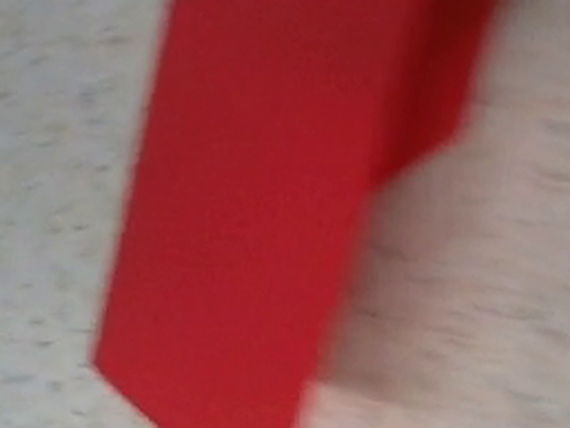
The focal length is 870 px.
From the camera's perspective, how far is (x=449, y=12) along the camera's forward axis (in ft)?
0.64

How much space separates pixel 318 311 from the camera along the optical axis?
7.30 inches

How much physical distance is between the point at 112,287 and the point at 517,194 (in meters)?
0.12

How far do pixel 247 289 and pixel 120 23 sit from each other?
4.03 inches

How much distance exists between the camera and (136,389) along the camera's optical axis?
0.782 feet

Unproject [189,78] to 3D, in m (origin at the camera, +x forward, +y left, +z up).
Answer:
(0.227, 0.025, 0.035)

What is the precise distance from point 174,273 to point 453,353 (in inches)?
2.92

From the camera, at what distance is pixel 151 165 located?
0.778ft

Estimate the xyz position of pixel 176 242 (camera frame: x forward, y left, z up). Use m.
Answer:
(0.227, 0.028, -0.008)

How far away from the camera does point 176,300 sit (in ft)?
0.74

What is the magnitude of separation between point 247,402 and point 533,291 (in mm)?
71

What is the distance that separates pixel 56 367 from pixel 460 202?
0.483 feet

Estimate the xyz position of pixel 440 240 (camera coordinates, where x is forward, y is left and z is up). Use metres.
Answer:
(0.210, -0.038, -0.007)

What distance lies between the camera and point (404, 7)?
0.18m

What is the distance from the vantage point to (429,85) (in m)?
0.20

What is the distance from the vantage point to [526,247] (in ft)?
0.65

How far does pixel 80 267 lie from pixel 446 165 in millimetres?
125

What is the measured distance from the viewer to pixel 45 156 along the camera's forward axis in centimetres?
28.1
